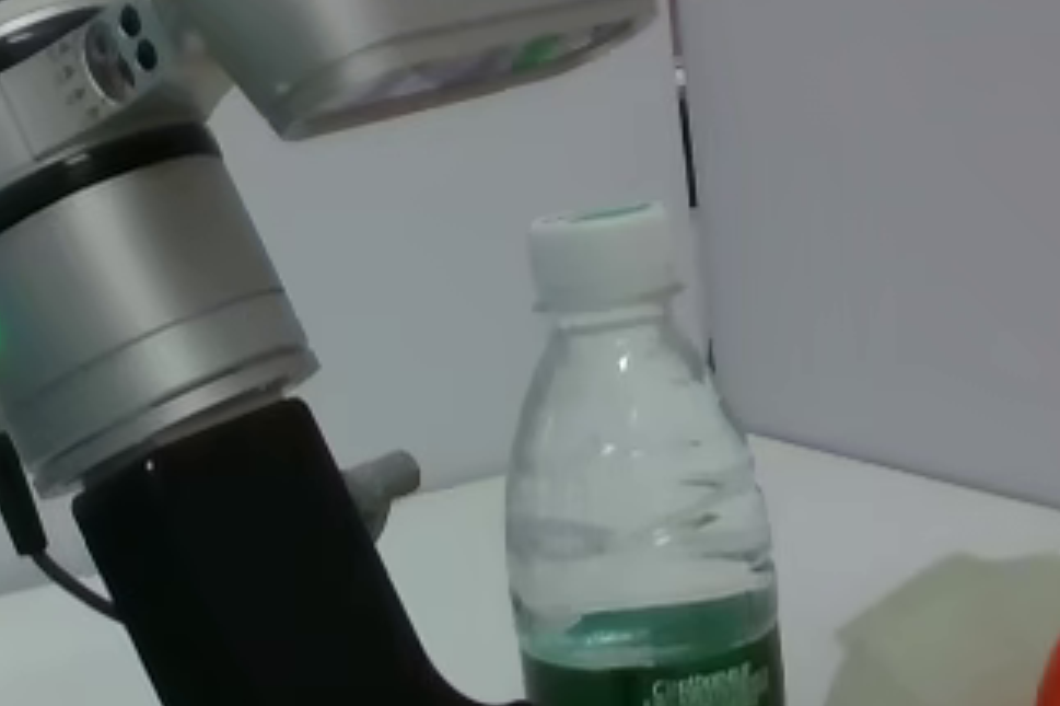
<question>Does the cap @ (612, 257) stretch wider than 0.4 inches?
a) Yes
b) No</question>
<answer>a</answer>
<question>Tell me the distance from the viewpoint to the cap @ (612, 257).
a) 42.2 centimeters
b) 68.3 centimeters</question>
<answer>a</answer>
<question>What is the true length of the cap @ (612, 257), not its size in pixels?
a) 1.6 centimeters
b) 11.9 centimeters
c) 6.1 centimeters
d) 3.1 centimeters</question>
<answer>d</answer>
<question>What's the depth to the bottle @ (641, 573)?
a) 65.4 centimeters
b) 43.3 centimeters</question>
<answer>b</answer>
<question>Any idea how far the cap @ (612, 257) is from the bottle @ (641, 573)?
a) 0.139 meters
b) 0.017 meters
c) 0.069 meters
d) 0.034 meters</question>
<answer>c</answer>
